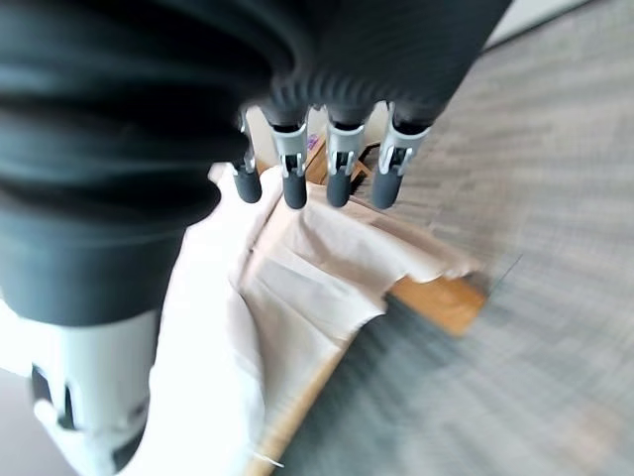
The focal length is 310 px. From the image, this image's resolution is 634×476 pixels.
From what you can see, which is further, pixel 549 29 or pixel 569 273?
pixel 549 29

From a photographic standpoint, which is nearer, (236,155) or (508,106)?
(236,155)

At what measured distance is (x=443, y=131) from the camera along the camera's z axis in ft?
4.600

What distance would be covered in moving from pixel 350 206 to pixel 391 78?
58.2 cm

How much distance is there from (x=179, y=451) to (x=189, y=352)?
0.194 metres

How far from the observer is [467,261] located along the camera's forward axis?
0.690 metres

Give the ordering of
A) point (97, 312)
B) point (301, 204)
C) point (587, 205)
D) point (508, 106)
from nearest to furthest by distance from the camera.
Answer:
1. point (97, 312)
2. point (301, 204)
3. point (587, 205)
4. point (508, 106)

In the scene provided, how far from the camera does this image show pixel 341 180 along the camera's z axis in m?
0.162

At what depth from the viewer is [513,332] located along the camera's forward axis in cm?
64.5

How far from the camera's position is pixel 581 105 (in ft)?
2.760

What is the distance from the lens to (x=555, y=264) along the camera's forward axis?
0.658 metres

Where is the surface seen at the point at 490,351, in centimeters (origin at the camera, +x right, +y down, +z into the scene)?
(39.8, 20.7, 66.1)

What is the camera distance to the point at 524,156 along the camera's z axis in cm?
90.8

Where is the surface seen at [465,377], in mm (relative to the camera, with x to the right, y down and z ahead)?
(349, 265, 671)

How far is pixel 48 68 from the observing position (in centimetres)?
4.4

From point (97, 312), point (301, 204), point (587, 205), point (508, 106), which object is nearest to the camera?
point (97, 312)

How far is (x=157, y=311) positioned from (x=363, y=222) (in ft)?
1.921

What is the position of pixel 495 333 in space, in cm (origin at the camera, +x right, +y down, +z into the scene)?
(41.5, 17.3, 67.3)

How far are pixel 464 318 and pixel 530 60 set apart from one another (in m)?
1.070

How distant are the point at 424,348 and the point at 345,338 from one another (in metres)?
0.248

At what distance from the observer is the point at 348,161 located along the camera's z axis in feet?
0.498

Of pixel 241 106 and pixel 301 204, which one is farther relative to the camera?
pixel 301 204

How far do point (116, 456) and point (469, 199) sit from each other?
1112 mm
